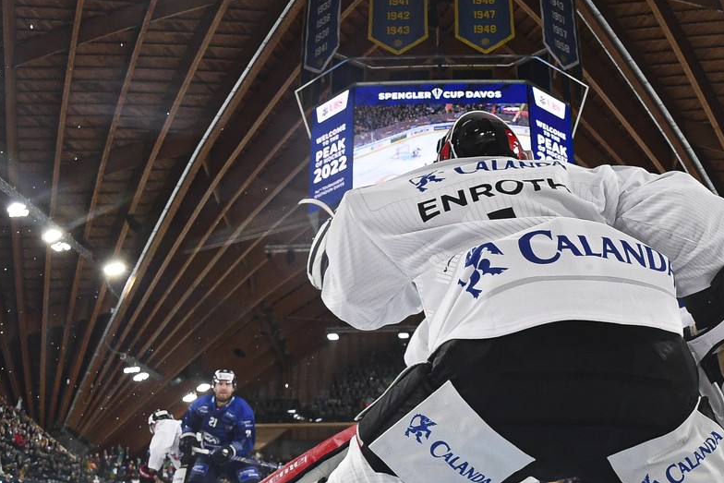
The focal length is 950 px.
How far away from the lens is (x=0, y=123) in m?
17.0

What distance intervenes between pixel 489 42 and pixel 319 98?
248cm

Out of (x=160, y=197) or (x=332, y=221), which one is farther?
(x=160, y=197)

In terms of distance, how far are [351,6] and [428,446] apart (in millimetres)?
14070

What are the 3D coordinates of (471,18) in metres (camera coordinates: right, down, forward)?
(1.32, -2.66, 11.34)

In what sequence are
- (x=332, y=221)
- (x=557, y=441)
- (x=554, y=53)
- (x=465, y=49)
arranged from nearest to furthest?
1. (x=557, y=441)
2. (x=332, y=221)
3. (x=554, y=53)
4. (x=465, y=49)

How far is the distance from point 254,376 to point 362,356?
4.60 metres

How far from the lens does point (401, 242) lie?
1.94m

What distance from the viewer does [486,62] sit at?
39.7 ft

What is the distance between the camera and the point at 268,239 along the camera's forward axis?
24.2 m

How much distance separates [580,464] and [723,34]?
14111 millimetres

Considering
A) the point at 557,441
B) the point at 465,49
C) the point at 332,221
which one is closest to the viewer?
the point at 557,441

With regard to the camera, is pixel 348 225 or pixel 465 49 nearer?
pixel 348 225

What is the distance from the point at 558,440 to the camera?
66.0 inches

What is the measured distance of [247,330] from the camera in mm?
32673

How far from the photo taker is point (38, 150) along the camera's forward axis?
1791cm

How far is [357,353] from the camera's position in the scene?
1532 inches

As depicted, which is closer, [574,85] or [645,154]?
[574,85]

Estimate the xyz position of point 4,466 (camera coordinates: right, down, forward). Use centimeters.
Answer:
(-735, 467, 2056)

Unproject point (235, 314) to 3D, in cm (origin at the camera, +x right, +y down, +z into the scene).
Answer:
(-365, 213, 2828)

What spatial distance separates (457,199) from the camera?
1935mm

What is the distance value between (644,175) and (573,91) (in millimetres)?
10644

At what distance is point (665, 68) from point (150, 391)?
23738mm
